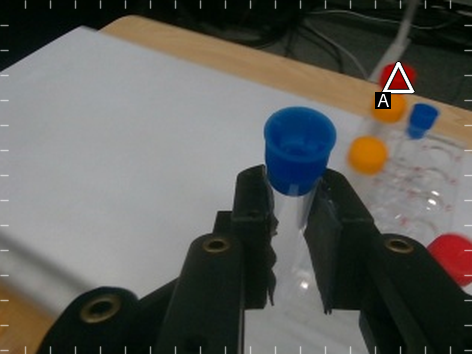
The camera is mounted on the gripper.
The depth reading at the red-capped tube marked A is 0.21 metres.
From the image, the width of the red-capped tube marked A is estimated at 0.02 metres.
